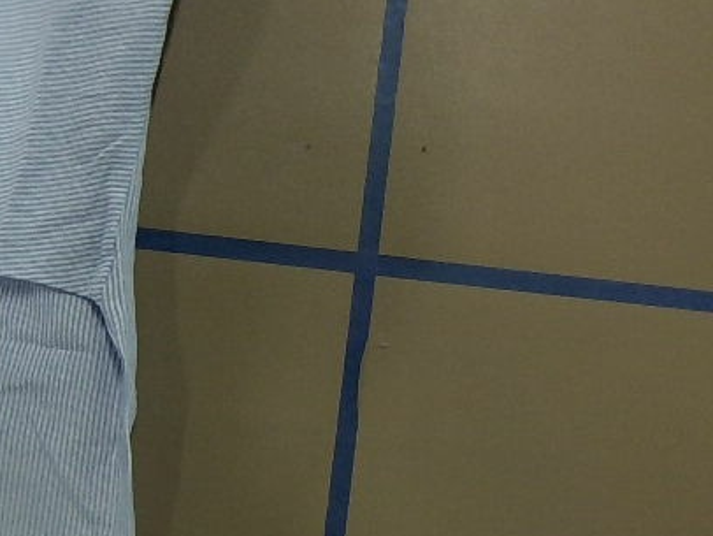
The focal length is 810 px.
- The surface at <104, 67> — depth?
a: 18.7 centimetres
b: 36.8 centimetres
- b
- Is the surface at <181, 440> more than 50 centimetres from where the picture was taken?
a: No
b: Yes
- a
- The surface at <538, 50> — depth?
a: 20.5 centimetres
b: 39.8 centimetres
- b
- From this vantage point, how far off is the surface at <37, 264>?
a: 11.1 centimetres
b: 20.1 centimetres
c: 36.4 centimetres
d: 6.1 centimetres
- c
- From this vantage point, how far off is the surface at <120, 7>?
a: 271.5 centimetres
b: 71.9 centimetres
c: 37.0 centimetres
d: 139.7 centimetres
- c
- Depth estimate for the surface at <415, 477>, please.
a: 37.4 centimetres
b: 63.1 centimetres
- a
- Say how far the surface at <120, 7> is from the surface at <181, 440>.
a: 28.5 centimetres
b: 19.7 centimetres
- b
- Estimate the camera's range to the surface at <273, 306>.
a: 65.5 centimetres
b: 38.0 centimetres
c: 113.1 centimetres
- b
